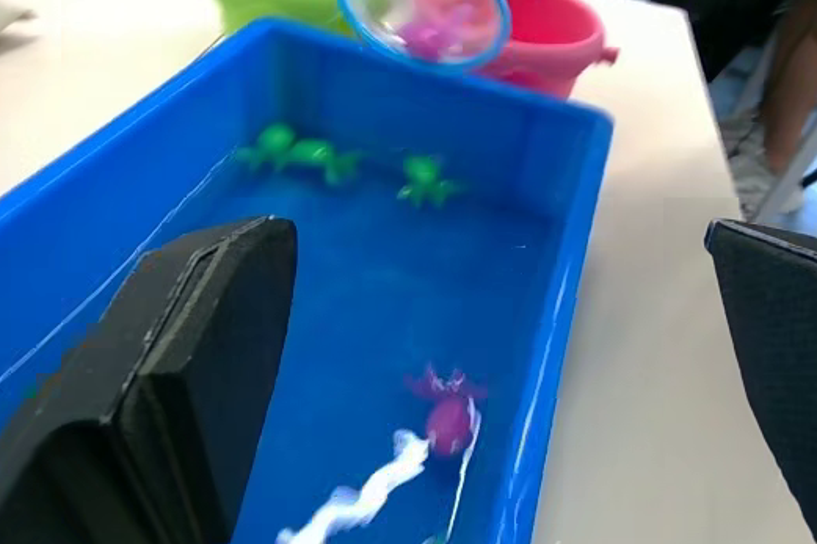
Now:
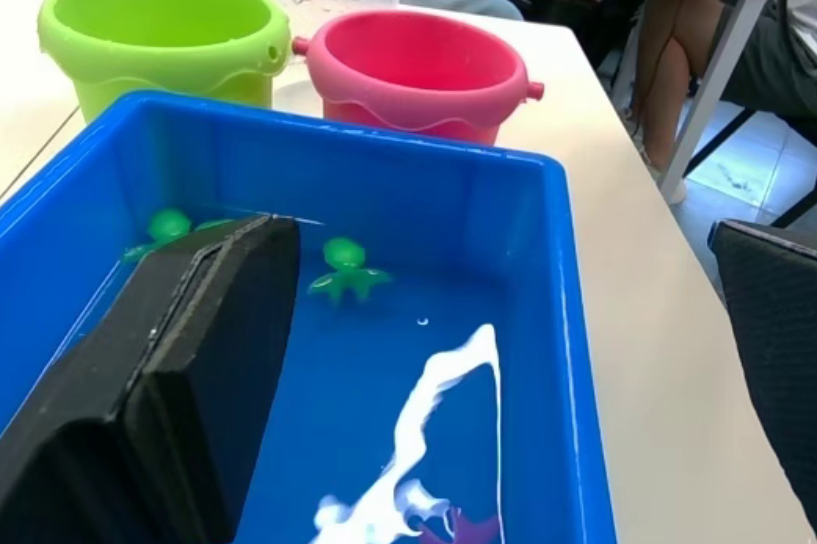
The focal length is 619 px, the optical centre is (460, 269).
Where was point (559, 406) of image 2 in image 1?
[548, 303]
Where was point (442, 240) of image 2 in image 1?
[500, 176]
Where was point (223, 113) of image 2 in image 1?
[331, 42]
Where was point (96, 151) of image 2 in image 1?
[227, 59]
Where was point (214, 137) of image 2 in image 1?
[321, 62]
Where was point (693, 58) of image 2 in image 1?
out of view
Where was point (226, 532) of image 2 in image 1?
on the gripper
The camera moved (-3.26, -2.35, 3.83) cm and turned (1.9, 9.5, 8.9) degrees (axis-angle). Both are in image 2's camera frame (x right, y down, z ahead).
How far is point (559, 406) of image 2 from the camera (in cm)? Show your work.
Match in image 1: (548, 303)
Lens distortion: small
Corrected for the turn = (548, 303) rotated by (-1.9, -9.5, -8.9) degrees = (451, 317)
Disparity in x = 451 − 559 = -108 px
Pixels from centre = 451 − 460 = -9 px
Depth = (focal length × move right − pixels from centre × move ahead) ÷ disparity = (619 × (-3.26) − (-9) × 3.83) ÷ (-108) = (-2017.94 − (-34.47)) ÷ (-108) = -1983.47 ÷ (-108) = 18.4 cm
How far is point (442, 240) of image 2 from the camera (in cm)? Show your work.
Match in image 1: (500, 176)
Lens distortion: small
Corrected for the turn = (500, 176) rotated by (-1.9, -9.5, -8.9) degrees = (384, 199)
Disparity in x = 384 − 442 = -58 px
Pixels from centre = 384 − 460 = -76 px
Depth = (focal length × move right − pixels from centre × move ahead) ÷ disparity = (619 × (-3.26) − (-76) × 3.83) ÷ (-58) = (-2017.94 − (-291.08)) ÷ (-58) = -1726.86 ÷ (-58) = 29.8 cm
